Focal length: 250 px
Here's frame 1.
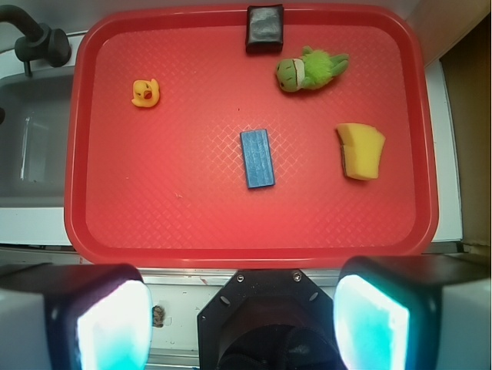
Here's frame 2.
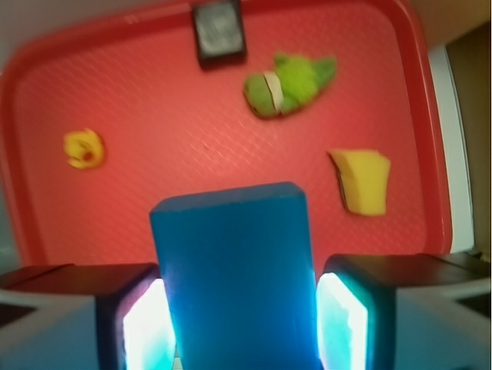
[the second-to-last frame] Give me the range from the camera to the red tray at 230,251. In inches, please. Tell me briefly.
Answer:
It's 10.7 in away.
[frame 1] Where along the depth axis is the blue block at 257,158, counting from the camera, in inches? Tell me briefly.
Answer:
Approximately 10.6 in.
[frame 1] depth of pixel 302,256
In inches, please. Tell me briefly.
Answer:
I'd estimate 10.3 in.
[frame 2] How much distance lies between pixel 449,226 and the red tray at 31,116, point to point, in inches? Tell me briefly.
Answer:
Somewhere around 16.0 in.
